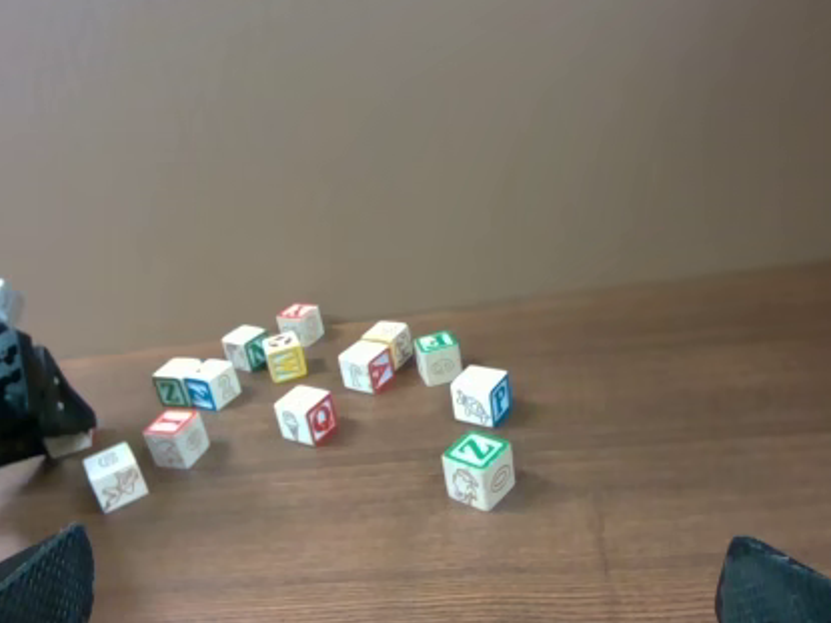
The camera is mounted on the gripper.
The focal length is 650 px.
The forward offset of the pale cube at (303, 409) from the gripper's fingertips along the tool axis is 31.9 cm.
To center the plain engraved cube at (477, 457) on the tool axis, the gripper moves 3.9 cm to the right and 15.0 cm down.
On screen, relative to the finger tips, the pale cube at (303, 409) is higher.
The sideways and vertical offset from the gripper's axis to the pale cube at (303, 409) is 7.4 cm to the left and 16.9 cm down.
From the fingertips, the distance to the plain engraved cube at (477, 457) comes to 28.3 cm.
